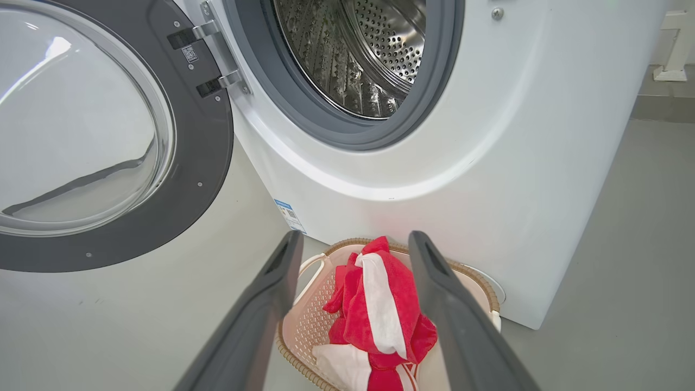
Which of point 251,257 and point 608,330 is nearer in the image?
point 608,330

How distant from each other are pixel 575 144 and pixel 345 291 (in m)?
0.281

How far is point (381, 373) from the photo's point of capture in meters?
0.330

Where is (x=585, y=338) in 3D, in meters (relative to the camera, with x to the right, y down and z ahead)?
(0.348, 0.213, 0.367)

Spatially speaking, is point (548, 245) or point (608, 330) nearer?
point (548, 245)

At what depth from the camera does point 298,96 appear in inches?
16.81

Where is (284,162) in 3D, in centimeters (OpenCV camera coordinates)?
(-11.5, -5.6, 49.2)

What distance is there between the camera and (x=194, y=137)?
1.365 feet

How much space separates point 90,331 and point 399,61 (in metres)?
0.997

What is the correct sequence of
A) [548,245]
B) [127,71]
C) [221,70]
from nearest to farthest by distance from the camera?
[548,245] → [127,71] → [221,70]

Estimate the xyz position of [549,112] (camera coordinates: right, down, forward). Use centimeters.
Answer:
(15.6, -6.2, 19.9)

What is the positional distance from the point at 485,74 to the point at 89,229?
0.553 meters

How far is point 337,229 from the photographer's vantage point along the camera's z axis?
0.545 m

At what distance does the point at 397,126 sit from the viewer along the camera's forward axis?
312 mm

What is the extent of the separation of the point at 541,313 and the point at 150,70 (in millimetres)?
624

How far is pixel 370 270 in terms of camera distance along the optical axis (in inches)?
12.62

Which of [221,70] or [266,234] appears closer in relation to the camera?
[221,70]

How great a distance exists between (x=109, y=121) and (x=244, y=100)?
196 millimetres

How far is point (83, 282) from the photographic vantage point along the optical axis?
0.810 meters

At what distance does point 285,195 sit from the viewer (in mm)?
592

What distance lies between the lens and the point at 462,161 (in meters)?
0.281

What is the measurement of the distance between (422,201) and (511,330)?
26.1 cm

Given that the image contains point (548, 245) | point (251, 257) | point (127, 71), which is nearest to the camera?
point (548, 245)
